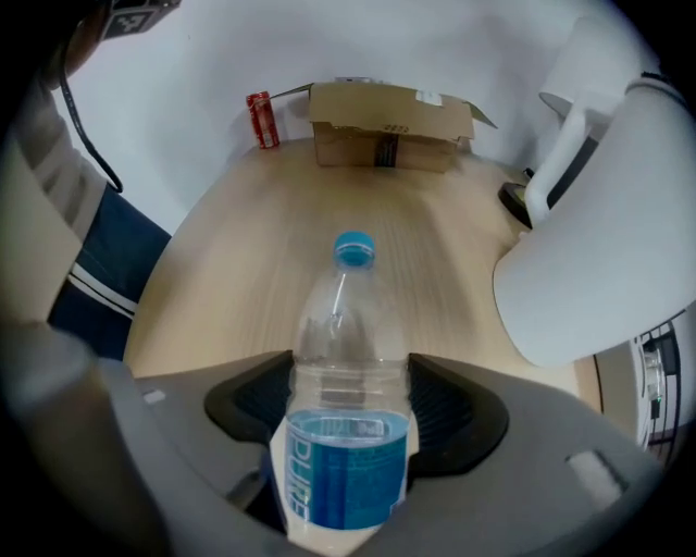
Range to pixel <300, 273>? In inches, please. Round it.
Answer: 7 in
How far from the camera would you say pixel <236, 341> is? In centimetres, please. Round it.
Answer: 14 cm
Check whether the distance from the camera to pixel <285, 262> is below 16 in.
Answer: yes
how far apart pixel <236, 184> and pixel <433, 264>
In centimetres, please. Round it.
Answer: 42 cm
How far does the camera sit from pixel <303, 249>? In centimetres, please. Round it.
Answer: 19 cm
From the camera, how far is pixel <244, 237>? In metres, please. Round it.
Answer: 0.21 m
